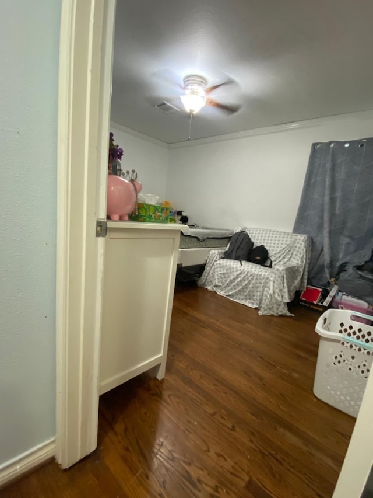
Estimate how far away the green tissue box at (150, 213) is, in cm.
105.3
